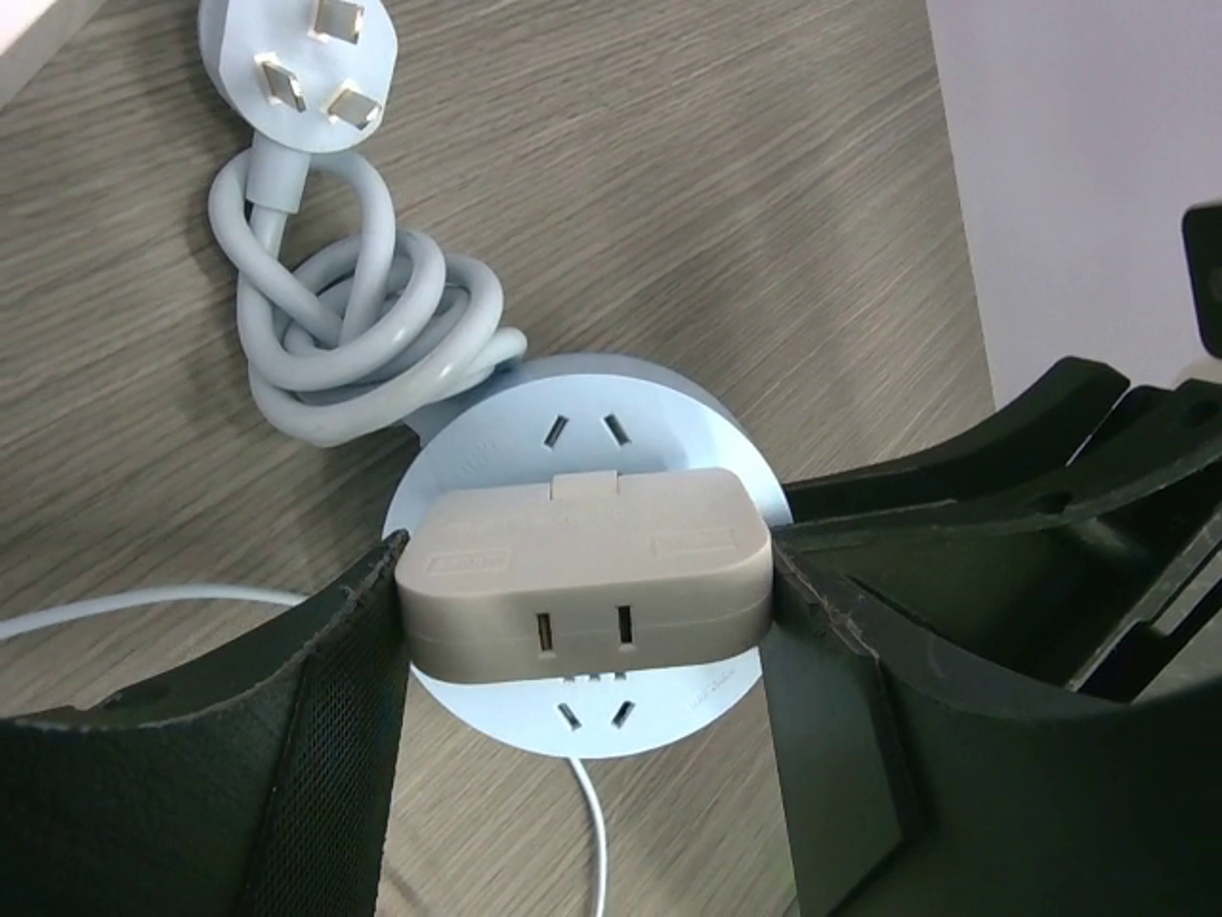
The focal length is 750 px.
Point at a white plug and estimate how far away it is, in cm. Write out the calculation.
Pixel: (302, 67)
Edge pixels: (210, 77), (390, 77)
Apparent size = 390 - 210 = 180 px
Real size: about 3.4 cm
Depth = focal length * real size / apparent size = 750 * 3.4 / 180 = 14.2 cm
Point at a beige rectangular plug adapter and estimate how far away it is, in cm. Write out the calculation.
Pixel: (600, 572)
Edge pixels: (399, 588), (770, 560)
Apparent size = sqrt((770 - 399)^2 + (588 - 560)^2) = 372 px
Real size: about 6.0 cm
Depth = focal length * real size / apparent size = 750 * 6.0 / 372 = 12.1 cm
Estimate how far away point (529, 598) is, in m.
0.12
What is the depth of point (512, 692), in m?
0.18
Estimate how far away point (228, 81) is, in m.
0.14
